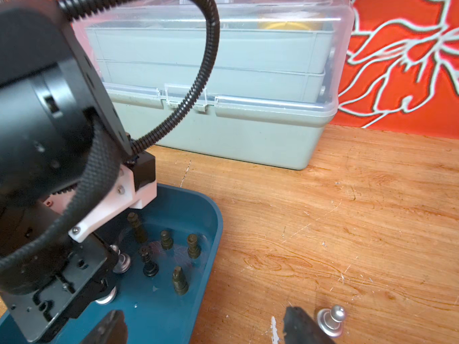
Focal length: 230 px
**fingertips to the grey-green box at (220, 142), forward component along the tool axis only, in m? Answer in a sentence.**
Along the gripper's pointing direction, the grey-green box at (220, 142) lies ahead of the fingertips by 0.329 metres.

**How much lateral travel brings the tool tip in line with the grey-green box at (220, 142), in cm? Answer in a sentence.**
The lateral move that lines the hand up with the grey-green box at (220, 142) is 2.6 centimetres right.

